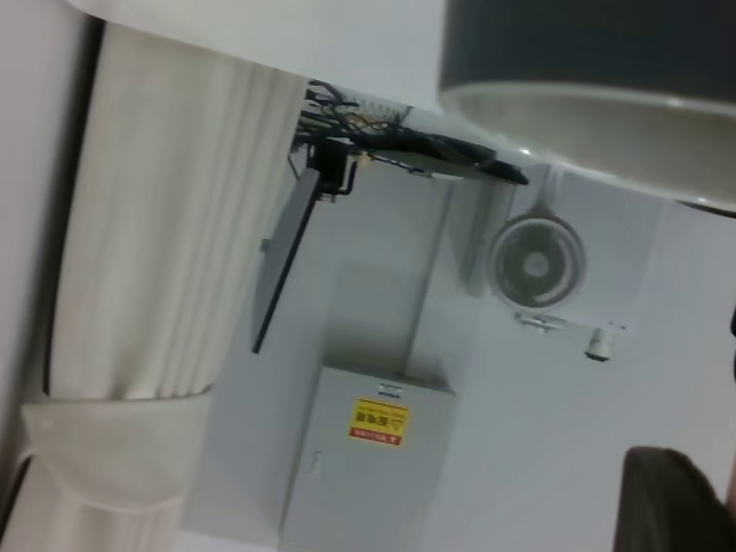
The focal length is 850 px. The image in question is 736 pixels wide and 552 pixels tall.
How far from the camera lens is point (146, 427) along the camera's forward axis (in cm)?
75.7

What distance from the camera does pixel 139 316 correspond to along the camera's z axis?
2.424 ft

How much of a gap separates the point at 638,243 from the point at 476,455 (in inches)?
35.35

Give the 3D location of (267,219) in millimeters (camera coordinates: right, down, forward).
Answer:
(-97, -54, 824)

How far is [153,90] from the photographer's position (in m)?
0.709

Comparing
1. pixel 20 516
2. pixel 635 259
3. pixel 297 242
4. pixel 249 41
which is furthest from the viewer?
pixel 635 259

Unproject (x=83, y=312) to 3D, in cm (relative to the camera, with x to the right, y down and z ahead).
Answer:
(-24.1, 3.1, 73.3)

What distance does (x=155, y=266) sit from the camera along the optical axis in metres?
0.733

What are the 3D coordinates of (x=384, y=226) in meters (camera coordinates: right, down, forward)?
(0.055, -0.167, 2.887)

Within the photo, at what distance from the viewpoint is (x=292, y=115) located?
2.651ft

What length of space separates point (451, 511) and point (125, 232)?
2434 millimetres

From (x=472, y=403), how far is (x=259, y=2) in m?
2.553

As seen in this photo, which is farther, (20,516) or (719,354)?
(719,354)

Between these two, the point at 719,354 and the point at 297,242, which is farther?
the point at 719,354

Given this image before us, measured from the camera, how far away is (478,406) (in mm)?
2923

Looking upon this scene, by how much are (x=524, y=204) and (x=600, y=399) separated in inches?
28.38

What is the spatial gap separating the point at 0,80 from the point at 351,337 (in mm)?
2378

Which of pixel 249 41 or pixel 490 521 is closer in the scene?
pixel 249 41

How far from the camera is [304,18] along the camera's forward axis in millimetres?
488

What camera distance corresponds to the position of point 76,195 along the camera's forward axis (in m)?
0.732

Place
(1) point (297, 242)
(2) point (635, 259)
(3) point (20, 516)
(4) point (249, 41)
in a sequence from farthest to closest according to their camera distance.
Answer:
(2) point (635, 259) > (1) point (297, 242) > (3) point (20, 516) > (4) point (249, 41)

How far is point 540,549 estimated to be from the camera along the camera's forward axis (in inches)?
116.29

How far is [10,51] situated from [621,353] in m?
2.595
